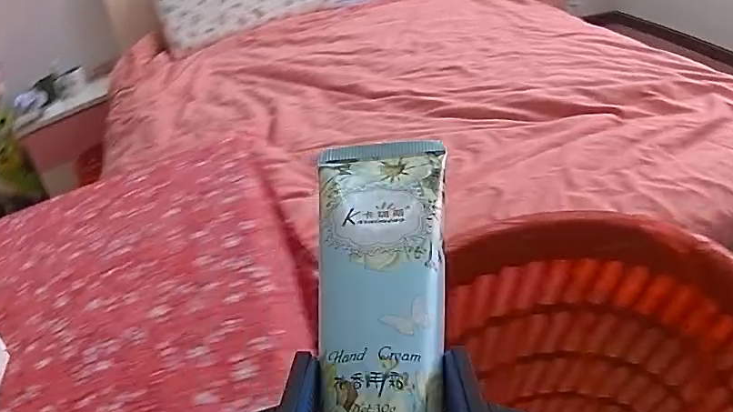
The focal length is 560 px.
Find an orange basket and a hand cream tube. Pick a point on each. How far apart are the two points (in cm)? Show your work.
Orange basket: at (629, 332), depth ≈ 38.4 cm
Hand cream tube: at (382, 257), depth ≈ 12.1 cm
Difference across the image ≈ 19.5 cm
Depth difference = 38.4 - 12.1 = 26.3 cm
Distance = sqrt(difference across the image^2 + depth difference^2) = sqrt(19.5^2 + 26.3^2) = 32.7 cm
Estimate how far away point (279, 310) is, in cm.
32.9
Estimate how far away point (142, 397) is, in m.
0.279
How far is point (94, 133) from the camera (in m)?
1.850
